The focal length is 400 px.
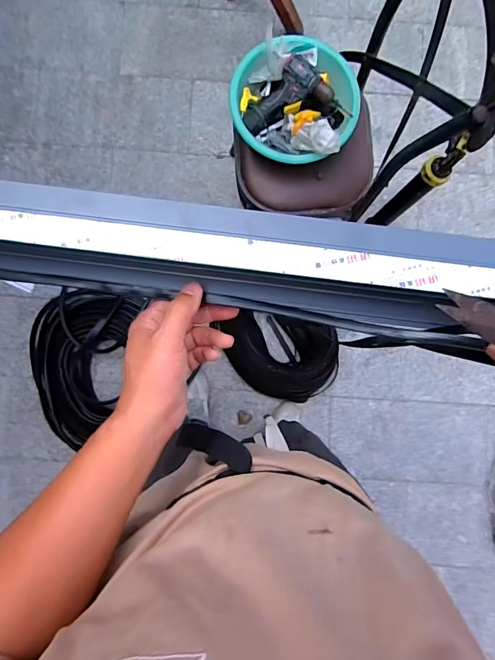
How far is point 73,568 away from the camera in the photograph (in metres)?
0.32

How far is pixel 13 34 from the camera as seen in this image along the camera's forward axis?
4.985 feet

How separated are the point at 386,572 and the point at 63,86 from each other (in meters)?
1.81

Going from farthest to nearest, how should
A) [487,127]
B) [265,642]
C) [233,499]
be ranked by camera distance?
[487,127] → [233,499] → [265,642]

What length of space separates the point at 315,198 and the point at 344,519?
0.88m

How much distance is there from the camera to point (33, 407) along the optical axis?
142.1cm

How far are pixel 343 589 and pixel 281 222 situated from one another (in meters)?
0.28

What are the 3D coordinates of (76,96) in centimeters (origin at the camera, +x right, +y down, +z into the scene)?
(-64.0, -87.6, 150.0)

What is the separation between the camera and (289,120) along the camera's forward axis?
3.107 ft

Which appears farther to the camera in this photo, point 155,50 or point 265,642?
point 155,50

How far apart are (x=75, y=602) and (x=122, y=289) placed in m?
0.27

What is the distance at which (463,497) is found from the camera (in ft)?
4.81

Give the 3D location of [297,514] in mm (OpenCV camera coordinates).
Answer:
(41, 154, 335)

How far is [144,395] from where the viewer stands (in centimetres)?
35.1

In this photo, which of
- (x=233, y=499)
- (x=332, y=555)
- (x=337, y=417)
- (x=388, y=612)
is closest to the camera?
(x=388, y=612)

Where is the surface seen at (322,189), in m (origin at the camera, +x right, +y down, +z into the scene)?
(0.196, -0.368, 1.045)

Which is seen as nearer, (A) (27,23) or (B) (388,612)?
(B) (388,612)

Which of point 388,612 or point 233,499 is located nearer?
point 388,612

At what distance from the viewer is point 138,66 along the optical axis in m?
1.53

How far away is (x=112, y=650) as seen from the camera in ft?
0.71

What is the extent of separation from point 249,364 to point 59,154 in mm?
1045

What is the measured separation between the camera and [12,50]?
4.971 feet

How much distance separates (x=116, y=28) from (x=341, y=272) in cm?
174.1
